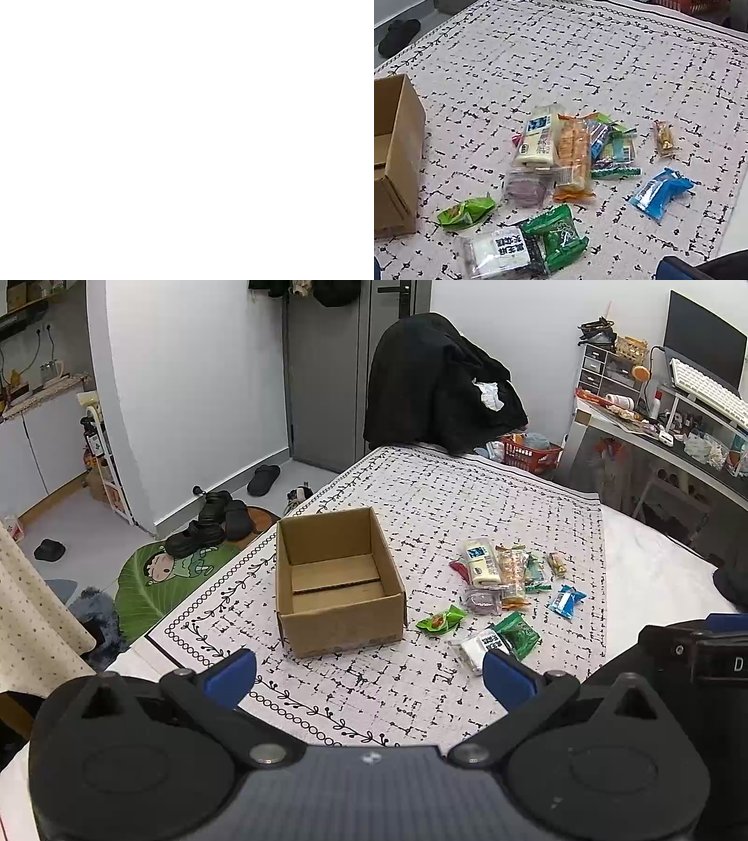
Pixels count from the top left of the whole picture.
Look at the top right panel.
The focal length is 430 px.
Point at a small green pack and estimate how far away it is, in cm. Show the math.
Position in the image: (465, 210)
Opposite edges: (439, 226), (494, 201)
Apparent size = √((494 - 439)² + (226 - 201)²) = 60 px
Physical size ≈ 6.6 cm
Depth = focal length × physical size / apparent size = 430 × 6.6 / 60 = 47.3 cm
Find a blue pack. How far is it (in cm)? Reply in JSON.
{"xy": [660, 190], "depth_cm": 44.6}
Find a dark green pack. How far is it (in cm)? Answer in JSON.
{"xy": [557, 237], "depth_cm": 41.0}
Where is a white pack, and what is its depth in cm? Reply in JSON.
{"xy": [501, 253], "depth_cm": 41.1}
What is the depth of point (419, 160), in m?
0.526
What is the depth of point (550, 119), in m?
0.528
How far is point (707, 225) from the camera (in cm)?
43.0
